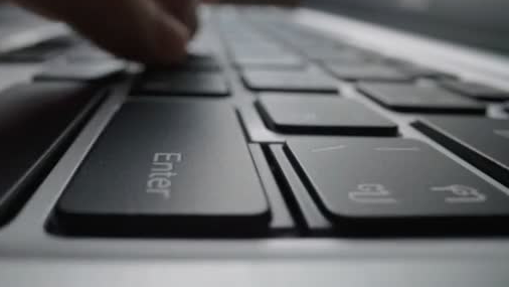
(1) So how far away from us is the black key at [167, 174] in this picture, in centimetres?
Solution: 5.2cm
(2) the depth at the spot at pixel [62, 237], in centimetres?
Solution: 4.4cm
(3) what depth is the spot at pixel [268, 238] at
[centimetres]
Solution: 4.5cm
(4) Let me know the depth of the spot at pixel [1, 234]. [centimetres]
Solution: 4.4cm
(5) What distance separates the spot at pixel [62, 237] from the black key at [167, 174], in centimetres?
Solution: 1.1cm
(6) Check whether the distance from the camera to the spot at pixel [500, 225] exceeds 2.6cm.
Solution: Yes
